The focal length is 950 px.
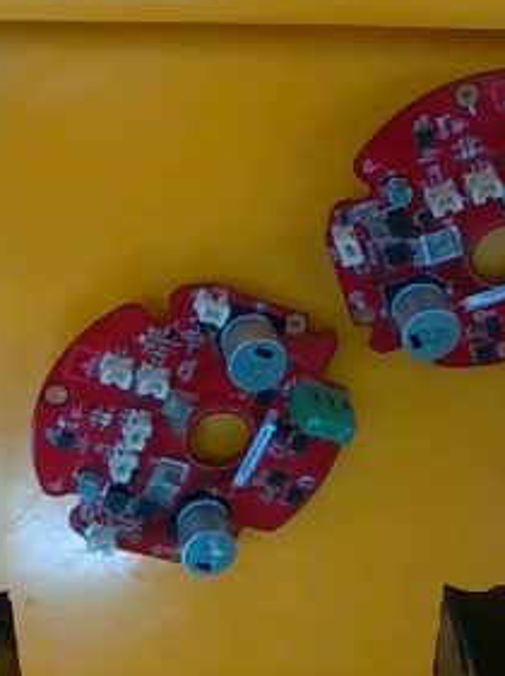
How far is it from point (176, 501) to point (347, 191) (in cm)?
10.7

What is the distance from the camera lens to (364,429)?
0.973 ft

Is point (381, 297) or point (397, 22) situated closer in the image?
point (397, 22)

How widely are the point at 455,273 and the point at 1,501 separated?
15.5cm

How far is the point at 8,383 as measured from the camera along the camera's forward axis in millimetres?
285

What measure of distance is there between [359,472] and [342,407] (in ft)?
0.106

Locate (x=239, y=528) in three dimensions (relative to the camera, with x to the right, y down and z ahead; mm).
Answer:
(-4, 57, 304)

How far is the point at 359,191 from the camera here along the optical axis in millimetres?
261

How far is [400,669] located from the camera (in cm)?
34.0

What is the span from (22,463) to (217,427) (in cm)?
6.2

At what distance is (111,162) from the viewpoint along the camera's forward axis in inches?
10.01

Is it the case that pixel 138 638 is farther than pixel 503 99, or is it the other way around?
pixel 138 638

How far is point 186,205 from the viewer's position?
0.261 metres

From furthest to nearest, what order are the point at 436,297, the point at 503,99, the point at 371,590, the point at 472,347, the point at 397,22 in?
the point at 371,590
the point at 472,347
the point at 436,297
the point at 503,99
the point at 397,22

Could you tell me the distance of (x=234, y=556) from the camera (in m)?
0.315

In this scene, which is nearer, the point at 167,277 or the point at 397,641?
the point at 167,277

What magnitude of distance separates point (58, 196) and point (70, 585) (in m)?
0.132

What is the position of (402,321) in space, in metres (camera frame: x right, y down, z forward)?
(0.040, -0.005, 0.258)

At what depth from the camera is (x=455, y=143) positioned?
0.793 ft

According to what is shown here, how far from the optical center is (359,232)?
0.255 m

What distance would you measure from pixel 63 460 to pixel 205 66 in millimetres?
121

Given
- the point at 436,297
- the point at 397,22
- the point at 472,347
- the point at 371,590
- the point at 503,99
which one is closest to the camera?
the point at 397,22

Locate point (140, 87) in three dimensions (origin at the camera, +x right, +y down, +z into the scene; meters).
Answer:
(-0.030, -0.067, 0.245)
